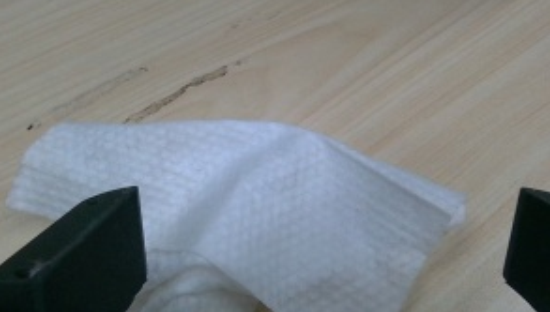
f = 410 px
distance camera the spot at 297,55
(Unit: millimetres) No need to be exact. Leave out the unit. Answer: 192
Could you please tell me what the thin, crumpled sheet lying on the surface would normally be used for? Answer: A sheet like that is normally used for wiping or cleaning things.
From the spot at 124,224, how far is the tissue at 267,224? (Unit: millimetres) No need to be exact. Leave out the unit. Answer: 55
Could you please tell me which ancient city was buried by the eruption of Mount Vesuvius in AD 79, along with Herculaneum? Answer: Pompeii
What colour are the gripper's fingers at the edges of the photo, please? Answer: Black
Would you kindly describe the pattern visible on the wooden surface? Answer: It has a streaky wood grain running diagonally, with a few dark crack-like marks.
